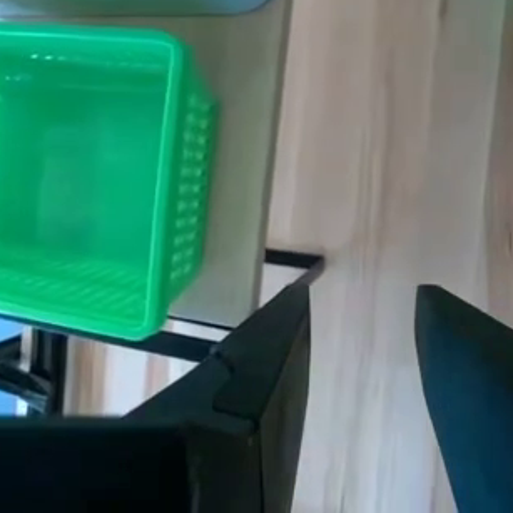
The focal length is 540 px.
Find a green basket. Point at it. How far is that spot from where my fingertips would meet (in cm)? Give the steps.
Where the fingertips would meet: pixel (373, 312), depth ~ 11.0 cm
Green basket: pixel (35, 126), depth ~ 27.6 cm
Forward = object depth - fingertip depth = 27.6 - 11.0 = 16.6 cm
Right of the fingertips ~ -15.7 cm
Down from the fingertips ~ -6.6 cm
Straight-line distance = sqrt(forward**2 + right**2 + down**2) = sqrt(16.6**2 + (-15.7)**2 + (-6.6)**2) = 23.8 cm
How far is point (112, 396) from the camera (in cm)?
44.5
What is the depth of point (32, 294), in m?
0.226
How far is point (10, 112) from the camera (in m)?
0.278
